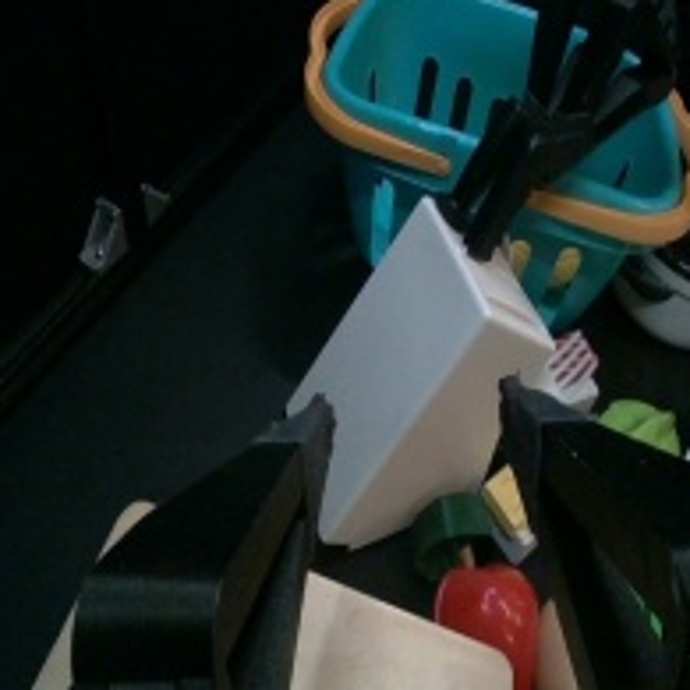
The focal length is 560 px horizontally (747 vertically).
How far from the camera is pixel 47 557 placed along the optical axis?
319 mm

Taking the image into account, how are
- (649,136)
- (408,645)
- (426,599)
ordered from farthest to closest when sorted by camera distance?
(649,136)
(426,599)
(408,645)

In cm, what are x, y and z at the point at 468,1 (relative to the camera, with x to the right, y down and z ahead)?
(10.4, -21.7, 45.3)

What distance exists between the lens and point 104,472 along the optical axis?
0.35m

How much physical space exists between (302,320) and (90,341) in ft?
0.48

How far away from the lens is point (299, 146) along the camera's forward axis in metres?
0.54

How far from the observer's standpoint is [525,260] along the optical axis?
1.213 feet

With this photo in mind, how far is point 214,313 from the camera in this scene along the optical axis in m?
0.42

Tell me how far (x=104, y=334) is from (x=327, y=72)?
0.21m

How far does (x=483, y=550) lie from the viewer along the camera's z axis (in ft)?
1.10

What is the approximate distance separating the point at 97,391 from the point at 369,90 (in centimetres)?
27.2

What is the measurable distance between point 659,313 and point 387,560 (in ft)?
0.88

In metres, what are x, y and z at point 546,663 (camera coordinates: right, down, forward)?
(0.099, 0.118, 0.268)

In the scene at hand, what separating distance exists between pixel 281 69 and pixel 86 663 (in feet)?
1.87

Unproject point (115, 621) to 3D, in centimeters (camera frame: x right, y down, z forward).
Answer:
(-2.9, 2.7, 7.4)

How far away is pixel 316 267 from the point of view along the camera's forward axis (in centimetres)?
45.6

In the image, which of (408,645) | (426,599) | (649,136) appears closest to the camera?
(408,645)

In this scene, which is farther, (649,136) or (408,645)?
(649,136)

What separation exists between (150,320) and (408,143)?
209 mm

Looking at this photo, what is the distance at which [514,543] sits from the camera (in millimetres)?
323

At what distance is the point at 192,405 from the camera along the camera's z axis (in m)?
0.38

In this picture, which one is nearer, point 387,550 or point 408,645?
point 408,645

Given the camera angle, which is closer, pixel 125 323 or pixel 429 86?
pixel 125 323
